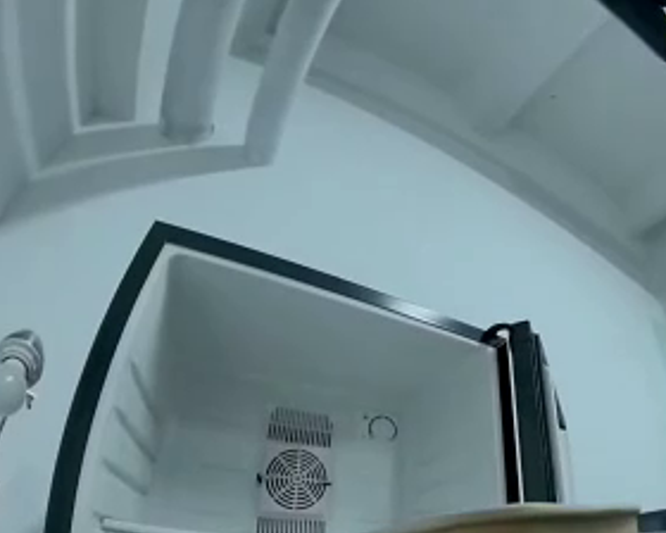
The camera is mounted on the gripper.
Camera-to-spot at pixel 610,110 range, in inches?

73.4 in.

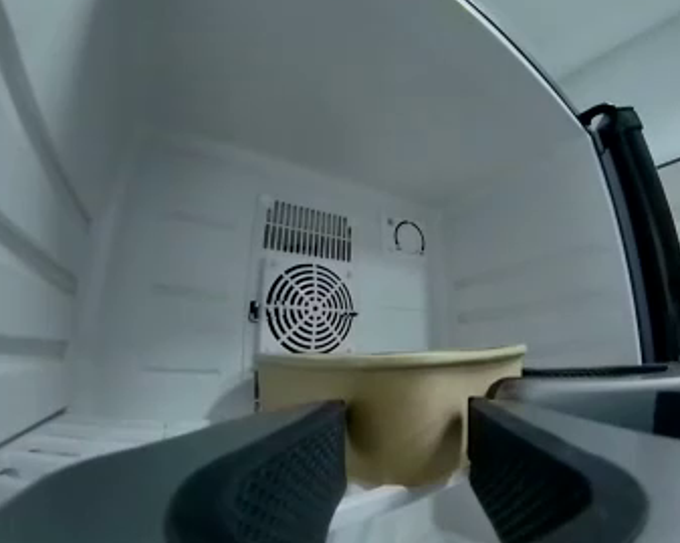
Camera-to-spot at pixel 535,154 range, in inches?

9.7 in.

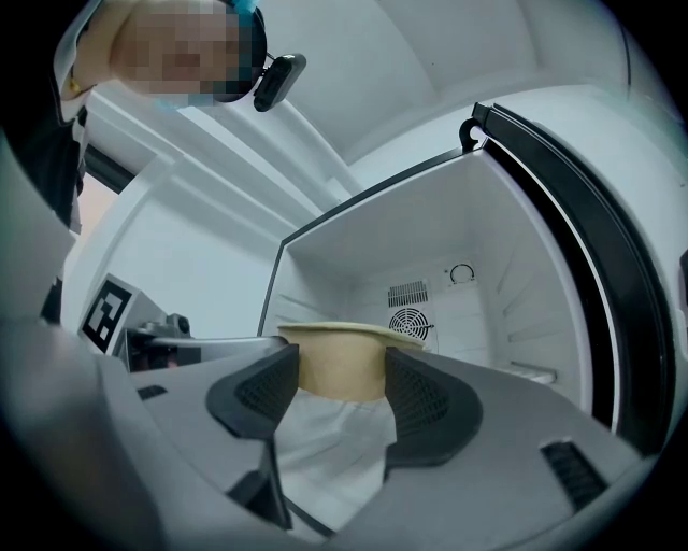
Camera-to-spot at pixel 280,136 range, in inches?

42.0 in.

